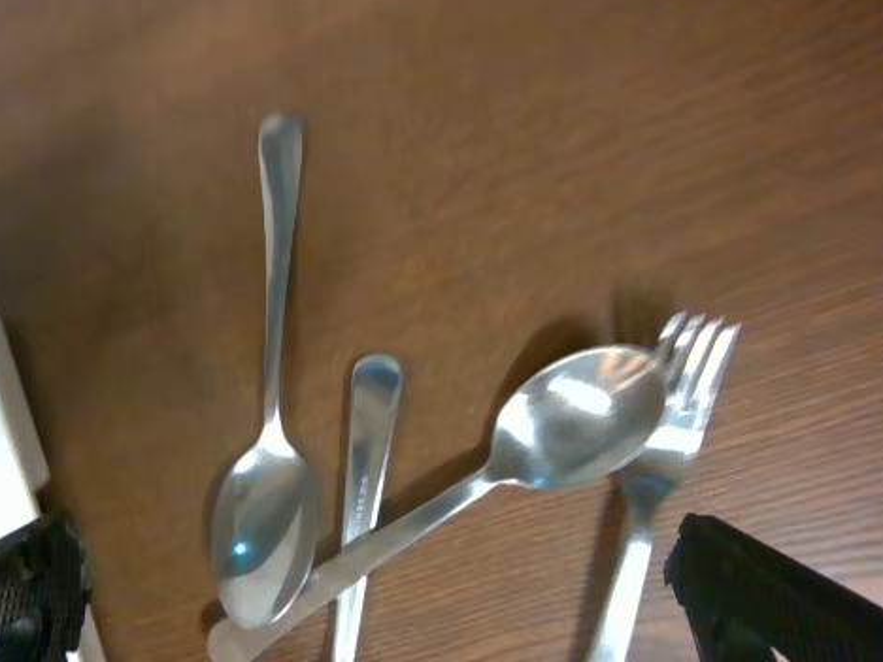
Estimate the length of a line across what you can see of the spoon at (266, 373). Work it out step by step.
True size ≈ 19.3 cm
Edges: (266, 117), (266, 623)
Size in the image = 623 - 117 = 506 px
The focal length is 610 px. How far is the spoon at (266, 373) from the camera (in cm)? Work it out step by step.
Distance from the camera = focal length × true size / size in the image = 610 × 19.3 / 506 = 23.3 cm
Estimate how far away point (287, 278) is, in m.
0.243
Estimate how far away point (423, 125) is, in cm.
24.1
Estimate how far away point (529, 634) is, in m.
0.213
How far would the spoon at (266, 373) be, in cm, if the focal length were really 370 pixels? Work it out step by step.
Distance from the camera = focal length × true size / size in the image = 370 × 19.3 / 506 = 14.1 cm
